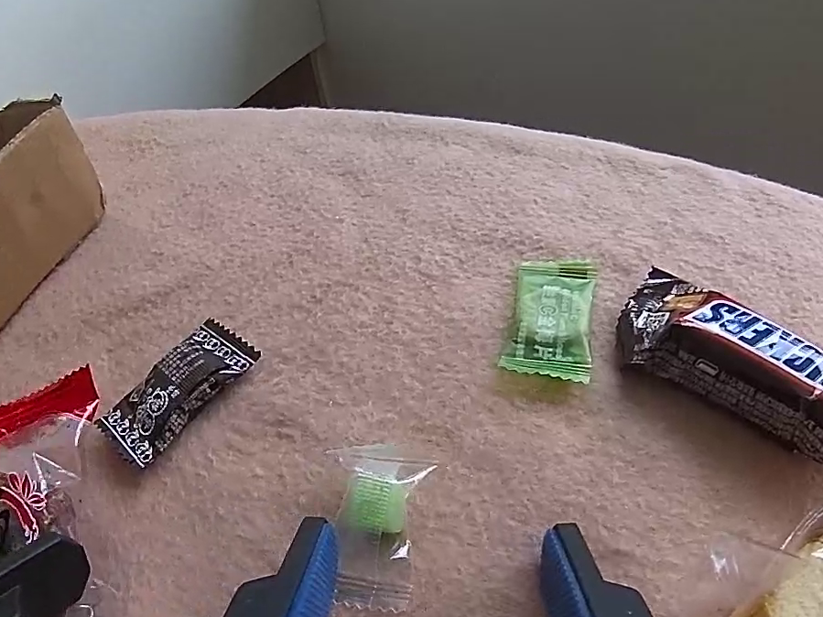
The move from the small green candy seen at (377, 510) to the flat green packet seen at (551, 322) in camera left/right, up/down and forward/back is 1.9 inches right, 1.9 inches up and 0.9 inches forward.
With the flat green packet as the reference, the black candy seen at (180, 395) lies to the left in the picture.
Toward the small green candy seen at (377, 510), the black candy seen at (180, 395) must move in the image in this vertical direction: down.
